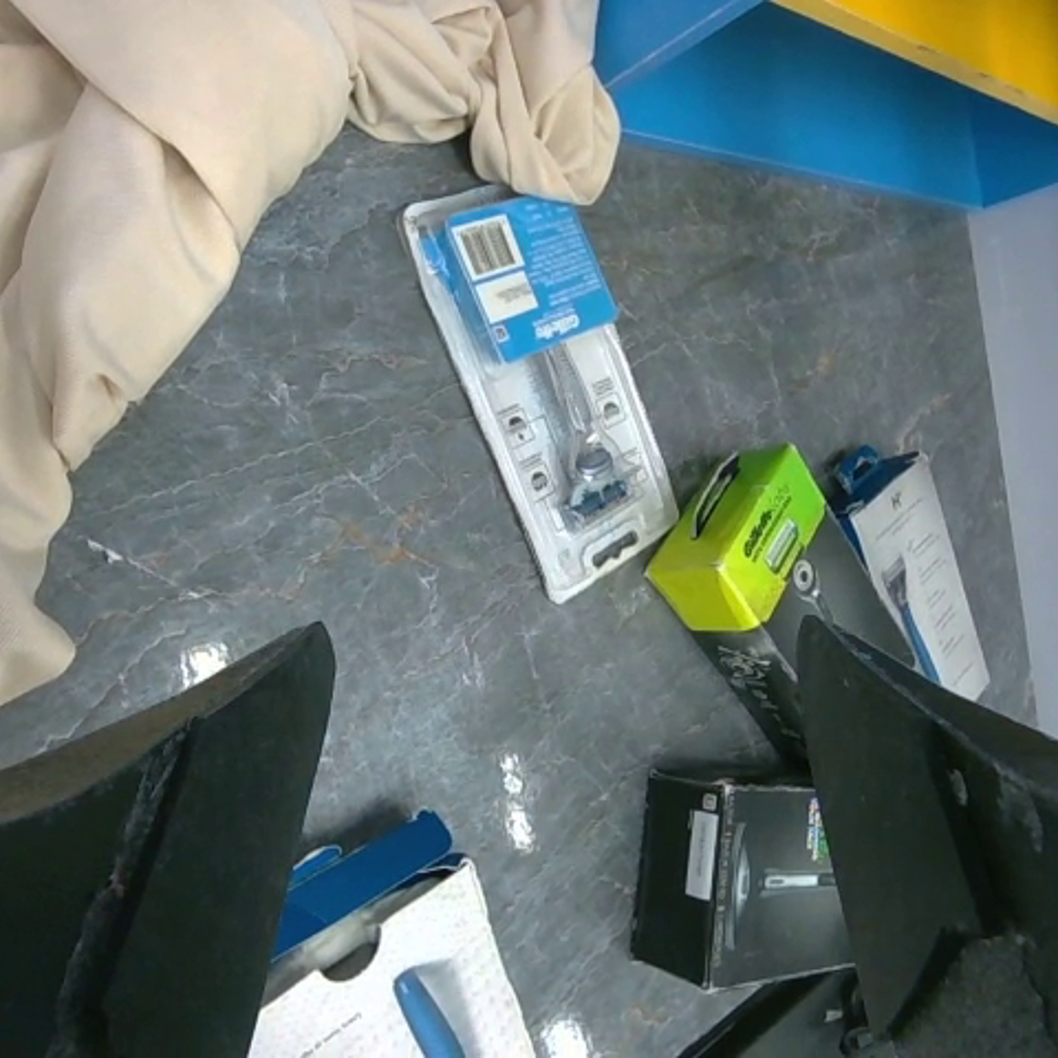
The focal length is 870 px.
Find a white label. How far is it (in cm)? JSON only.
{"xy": [704, 821], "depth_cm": 42.7}
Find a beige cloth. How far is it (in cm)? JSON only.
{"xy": [71, 164], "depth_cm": 26.9}
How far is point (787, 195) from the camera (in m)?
0.585
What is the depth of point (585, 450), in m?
0.431
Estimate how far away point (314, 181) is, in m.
0.359
